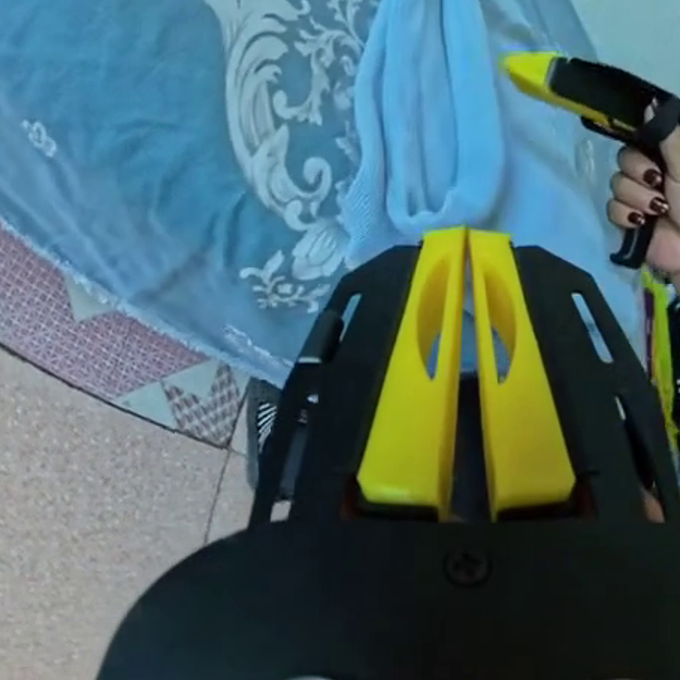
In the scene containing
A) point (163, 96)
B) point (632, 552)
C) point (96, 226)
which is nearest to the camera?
point (632, 552)

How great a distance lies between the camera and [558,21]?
0.83 meters

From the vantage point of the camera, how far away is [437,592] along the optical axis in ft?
0.17

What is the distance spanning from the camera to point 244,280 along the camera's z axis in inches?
13.31

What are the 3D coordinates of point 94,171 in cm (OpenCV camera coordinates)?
(-17.3, -10.0, 25.2)

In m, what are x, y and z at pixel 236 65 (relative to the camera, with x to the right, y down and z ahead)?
(-0.085, -0.185, 0.256)

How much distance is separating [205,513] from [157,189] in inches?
37.44

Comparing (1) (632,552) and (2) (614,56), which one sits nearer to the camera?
(1) (632,552)

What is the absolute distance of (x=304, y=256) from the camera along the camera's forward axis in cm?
32.4

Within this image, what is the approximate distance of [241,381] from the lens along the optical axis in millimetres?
1104

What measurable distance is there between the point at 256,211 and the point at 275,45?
0.437 ft

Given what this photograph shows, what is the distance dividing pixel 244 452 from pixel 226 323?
0.73 m

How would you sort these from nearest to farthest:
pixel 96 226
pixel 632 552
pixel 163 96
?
pixel 632 552, pixel 163 96, pixel 96 226

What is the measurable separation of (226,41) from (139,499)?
3.183ft

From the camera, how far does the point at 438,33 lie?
356 mm

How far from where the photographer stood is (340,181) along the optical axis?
0.32 m

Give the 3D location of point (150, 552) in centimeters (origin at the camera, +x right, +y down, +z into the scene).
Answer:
(-47.4, 51.0, 92.6)

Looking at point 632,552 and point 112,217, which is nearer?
point 632,552

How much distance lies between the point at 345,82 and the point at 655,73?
160.1cm

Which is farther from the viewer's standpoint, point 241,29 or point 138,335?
point 138,335

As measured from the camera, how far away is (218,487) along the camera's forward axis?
3.456 ft

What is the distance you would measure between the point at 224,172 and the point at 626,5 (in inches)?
62.37

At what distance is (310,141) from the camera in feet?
0.98
